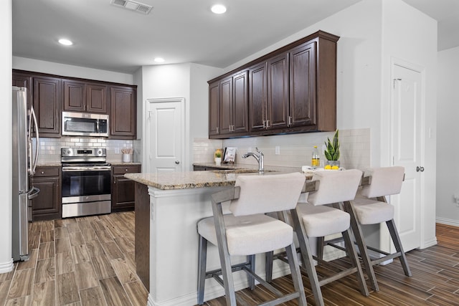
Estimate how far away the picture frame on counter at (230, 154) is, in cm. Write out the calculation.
Edge pixels: (228, 146), (228, 163)
Actual size ≈ 28.2 cm
Size in pixels = 163 − 146 = 17 px
Focal length ≈ 280 px
Depth = focal length × actual size / size in pixels = 280 × 28.2 / 17 = 464.5 cm
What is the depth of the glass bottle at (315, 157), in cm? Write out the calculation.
Edge pixels: (315, 145), (315, 167)
Actual size ≈ 24.2 cm
Size in pixels = 167 − 145 = 22 px
Depth = focal length × actual size / size in pixels = 280 × 24.2 / 22 = 308.0 cm
